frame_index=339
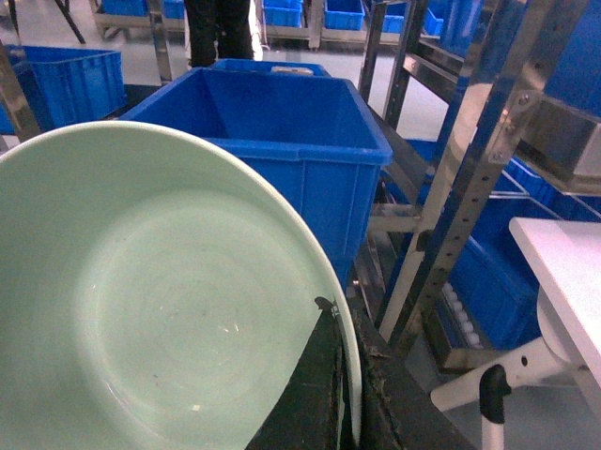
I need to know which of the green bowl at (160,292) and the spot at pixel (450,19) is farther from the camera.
the spot at pixel (450,19)
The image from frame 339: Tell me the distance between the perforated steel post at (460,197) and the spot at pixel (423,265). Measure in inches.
8.8 inches
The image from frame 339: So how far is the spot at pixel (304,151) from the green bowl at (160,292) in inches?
13.3 inches
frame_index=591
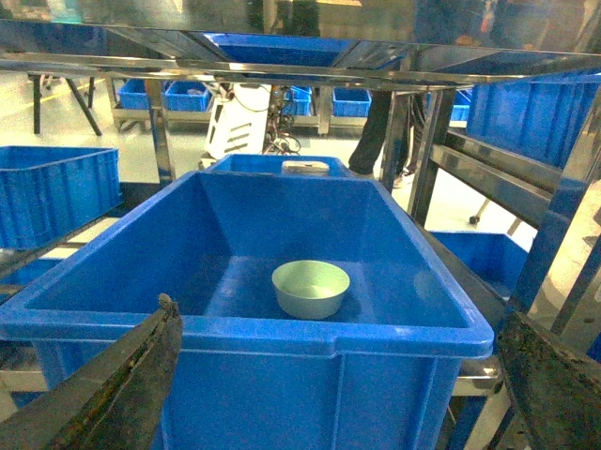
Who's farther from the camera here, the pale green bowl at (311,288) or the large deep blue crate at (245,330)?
the pale green bowl
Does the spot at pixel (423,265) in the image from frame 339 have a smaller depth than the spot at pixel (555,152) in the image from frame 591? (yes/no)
no
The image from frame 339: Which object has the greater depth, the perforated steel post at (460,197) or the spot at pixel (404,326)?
the spot at pixel (404,326)
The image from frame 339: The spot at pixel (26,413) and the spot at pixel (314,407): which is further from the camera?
the spot at pixel (26,413)
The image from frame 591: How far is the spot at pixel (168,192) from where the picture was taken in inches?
22.0 inches
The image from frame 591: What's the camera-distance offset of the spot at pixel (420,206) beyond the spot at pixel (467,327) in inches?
32.0 inches
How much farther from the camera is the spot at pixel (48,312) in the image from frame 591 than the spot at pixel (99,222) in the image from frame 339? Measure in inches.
5.7 inches
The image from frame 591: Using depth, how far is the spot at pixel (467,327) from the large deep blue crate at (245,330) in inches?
6.3 inches
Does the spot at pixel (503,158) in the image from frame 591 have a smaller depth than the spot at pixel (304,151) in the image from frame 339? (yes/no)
no
